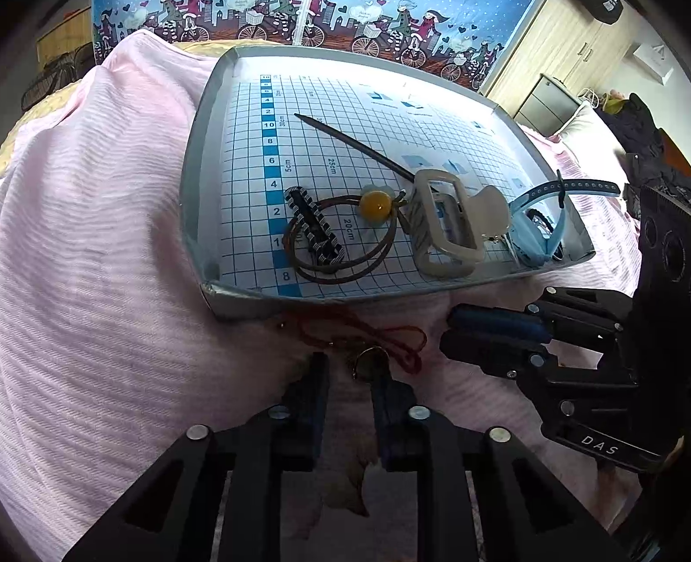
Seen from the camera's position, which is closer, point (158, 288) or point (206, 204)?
point (158, 288)

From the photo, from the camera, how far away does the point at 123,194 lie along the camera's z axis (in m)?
0.10

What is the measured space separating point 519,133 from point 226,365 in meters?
0.40

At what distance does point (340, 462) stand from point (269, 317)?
67 millimetres

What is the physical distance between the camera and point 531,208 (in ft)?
0.73

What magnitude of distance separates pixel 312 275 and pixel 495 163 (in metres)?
0.24

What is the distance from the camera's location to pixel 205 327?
0.09 m

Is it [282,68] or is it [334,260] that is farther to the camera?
[282,68]

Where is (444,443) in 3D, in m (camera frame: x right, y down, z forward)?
(0.027, 0.044, 0.061)

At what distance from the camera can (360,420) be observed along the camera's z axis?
4.08 inches

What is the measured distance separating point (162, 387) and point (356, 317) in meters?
0.09

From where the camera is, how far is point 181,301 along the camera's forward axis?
0.09m

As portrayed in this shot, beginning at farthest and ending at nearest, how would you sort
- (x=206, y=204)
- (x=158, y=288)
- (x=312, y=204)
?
(x=312, y=204) → (x=206, y=204) → (x=158, y=288)

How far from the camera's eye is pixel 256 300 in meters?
0.09

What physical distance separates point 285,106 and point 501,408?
0.815 ft

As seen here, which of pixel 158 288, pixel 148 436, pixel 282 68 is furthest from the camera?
pixel 282 68

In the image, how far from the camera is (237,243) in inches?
4.91

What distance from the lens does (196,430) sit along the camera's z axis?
6.3cm

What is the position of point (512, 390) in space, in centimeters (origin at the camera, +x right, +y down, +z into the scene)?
(9.3, 6.0, 12.0)

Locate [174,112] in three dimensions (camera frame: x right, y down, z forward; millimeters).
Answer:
(-120, -121, 135)

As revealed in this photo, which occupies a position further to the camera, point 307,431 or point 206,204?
point 206,204

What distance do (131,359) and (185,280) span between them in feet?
0.13

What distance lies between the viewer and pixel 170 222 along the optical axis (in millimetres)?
102
